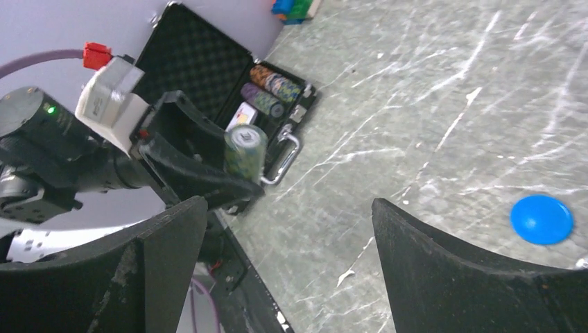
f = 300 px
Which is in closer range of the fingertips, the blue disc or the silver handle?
the blue disc

